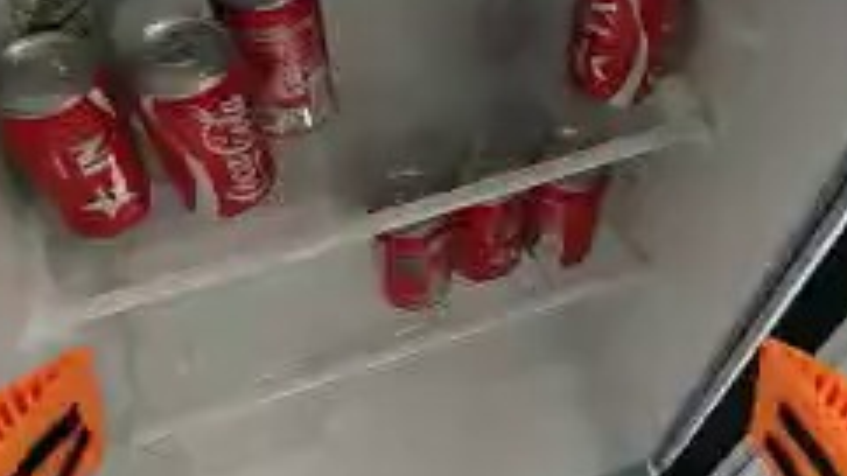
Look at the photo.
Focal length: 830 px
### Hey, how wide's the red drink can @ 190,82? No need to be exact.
I'd say 5 centimetres.

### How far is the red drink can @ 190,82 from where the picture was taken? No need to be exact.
Depth: 39 centimetres.

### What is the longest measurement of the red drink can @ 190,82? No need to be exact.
My estimate is 10 centimetres.

